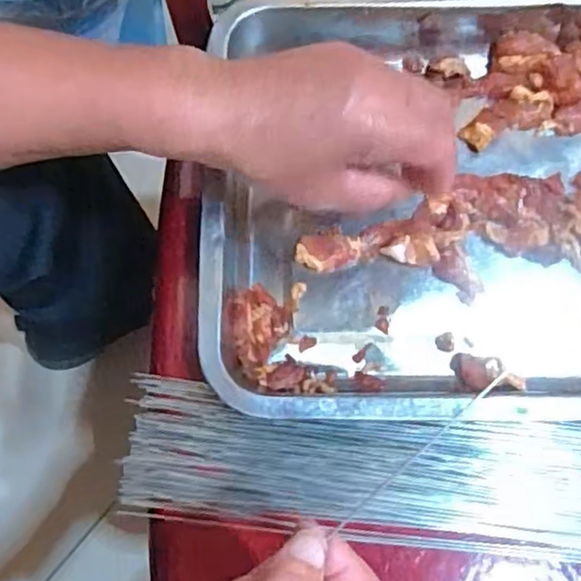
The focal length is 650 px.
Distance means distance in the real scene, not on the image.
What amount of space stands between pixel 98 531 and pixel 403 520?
0.52m

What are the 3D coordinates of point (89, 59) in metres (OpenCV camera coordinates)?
(-0.094, -0.108, 0.308)

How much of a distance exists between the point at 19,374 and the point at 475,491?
2.055 ft

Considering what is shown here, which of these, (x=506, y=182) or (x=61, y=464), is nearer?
(x=506, y=182)

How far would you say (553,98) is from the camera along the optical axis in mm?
425

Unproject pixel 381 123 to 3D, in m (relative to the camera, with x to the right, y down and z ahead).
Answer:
(0.041, -0.074, 0.296)

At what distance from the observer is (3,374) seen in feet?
2.64

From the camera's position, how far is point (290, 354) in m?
0.38

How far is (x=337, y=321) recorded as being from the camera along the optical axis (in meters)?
0.39

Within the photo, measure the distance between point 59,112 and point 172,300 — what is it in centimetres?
13.9

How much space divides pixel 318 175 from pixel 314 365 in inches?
4.79

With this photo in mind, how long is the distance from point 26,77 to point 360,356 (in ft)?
0.75

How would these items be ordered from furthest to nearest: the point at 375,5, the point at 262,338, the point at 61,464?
the point at 61,464, the point at 375,5, the point at 262,338

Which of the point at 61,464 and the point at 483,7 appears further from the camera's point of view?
the point at 61,464

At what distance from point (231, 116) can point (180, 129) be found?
24mm

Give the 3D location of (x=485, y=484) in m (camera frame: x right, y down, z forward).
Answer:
(0.108, 0.108, 0.360)

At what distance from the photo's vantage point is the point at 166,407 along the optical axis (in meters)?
0.37

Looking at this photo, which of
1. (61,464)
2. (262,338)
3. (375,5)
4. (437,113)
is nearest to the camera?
(437,113)

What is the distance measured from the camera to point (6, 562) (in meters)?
0.74

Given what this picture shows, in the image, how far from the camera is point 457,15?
428mm

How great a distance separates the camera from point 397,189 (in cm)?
35.0

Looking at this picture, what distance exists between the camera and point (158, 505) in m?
0.36
